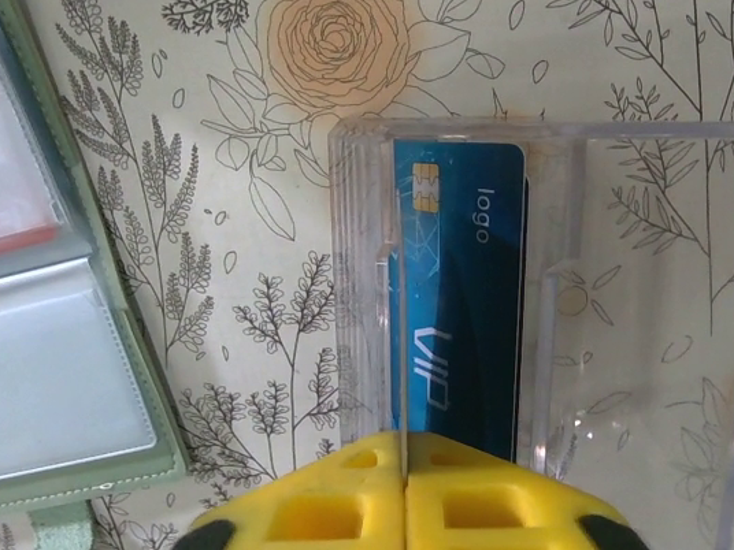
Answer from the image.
Relative to the camera, the blue card @ (x=462, y=309) sits at a depth of 11.2 centimetres.
Looking through the camera, pixel (x=675, y=532) is about 17.1 centimetres away.
The distance from the camera to pixel (x=507, y=365) is 10.9 centimetres.
For pixel (x=636, y=64) versus pixel (x=274, y=337), closer to the camera is pixel (x=636, y=64).
The real-world distance between the blue card @ (x=462, y=309) and pixel (x=636, y=64) is approximately 8.4 centimetres.
The image puts pixel (x=256, y=309) at a depth of 16.3 centimetres.
